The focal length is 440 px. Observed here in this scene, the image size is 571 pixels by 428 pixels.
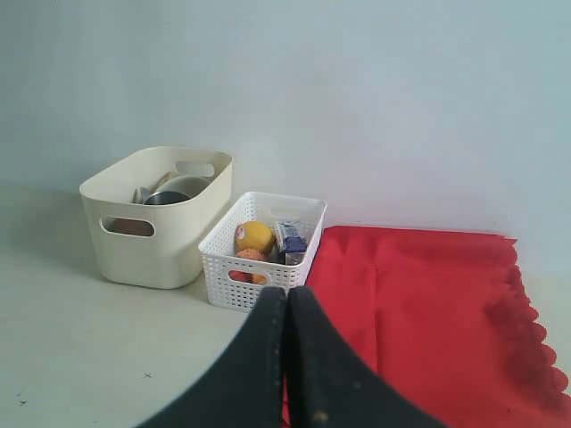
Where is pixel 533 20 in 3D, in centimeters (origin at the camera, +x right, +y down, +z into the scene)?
(32.1, -22.6, 57.1)

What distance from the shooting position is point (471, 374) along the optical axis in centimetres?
49.8

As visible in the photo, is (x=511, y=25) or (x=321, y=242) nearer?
(x=511, y=25)

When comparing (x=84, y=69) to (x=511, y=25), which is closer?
(x=511, y=25)

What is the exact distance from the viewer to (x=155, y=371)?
505mm

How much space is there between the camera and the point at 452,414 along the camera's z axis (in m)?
0.444

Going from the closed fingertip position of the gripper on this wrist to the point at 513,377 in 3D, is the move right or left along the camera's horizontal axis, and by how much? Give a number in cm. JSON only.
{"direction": "right", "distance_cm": 25.2}

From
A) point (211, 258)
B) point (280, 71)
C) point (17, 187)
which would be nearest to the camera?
point (211, 258)

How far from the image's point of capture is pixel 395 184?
717 mm

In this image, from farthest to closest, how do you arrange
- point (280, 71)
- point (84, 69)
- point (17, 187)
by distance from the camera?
point (17, 187) → point (84, 69) → point (280, 71)

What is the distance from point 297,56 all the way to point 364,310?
0.390 metres

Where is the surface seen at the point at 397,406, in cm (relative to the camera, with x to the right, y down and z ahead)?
(1.7, 3.1, 6.6)

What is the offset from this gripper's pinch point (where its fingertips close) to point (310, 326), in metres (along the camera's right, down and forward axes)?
(0.004, -0.006, -0.027)

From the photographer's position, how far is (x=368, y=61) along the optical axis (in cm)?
65.2

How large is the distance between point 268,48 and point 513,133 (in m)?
0.382

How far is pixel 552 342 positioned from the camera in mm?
561

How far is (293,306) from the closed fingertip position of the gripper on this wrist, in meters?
0.020

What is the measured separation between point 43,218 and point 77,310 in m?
0.324

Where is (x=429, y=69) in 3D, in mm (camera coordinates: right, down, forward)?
(208, -181, 632)

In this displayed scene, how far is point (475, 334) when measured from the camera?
55.8cm

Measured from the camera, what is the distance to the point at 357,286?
0.639 m

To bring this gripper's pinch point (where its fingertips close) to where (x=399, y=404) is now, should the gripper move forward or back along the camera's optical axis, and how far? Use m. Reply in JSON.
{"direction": "back", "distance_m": 0.053}

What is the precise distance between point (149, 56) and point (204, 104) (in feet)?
0.403

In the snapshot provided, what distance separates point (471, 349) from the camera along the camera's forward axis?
1.751 feet

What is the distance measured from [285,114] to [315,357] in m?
0.664

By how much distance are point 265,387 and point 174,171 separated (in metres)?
0.778

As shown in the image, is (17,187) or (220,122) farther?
(17,187)
